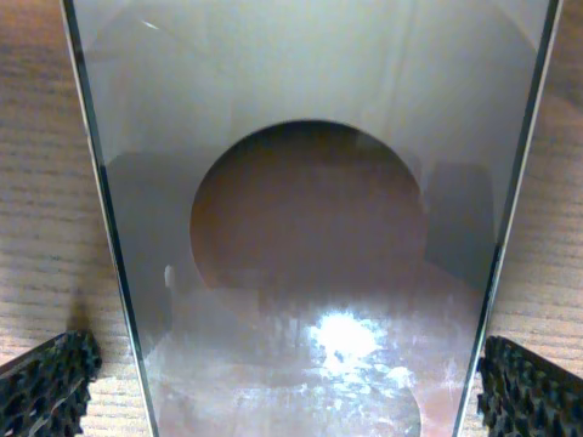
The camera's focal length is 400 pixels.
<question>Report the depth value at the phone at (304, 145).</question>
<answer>about 7.5 cm</answer>
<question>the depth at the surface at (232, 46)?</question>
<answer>about 6.8 cm</answer>
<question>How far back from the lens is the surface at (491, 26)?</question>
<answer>about 6.9 cm</answer>
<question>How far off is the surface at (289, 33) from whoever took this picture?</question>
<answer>about 6.8 cm</answer>
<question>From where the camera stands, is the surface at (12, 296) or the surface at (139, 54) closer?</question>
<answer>the surface at (139, 54)</answer>
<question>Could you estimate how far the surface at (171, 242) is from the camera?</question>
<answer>about 8.1 cm</answer>
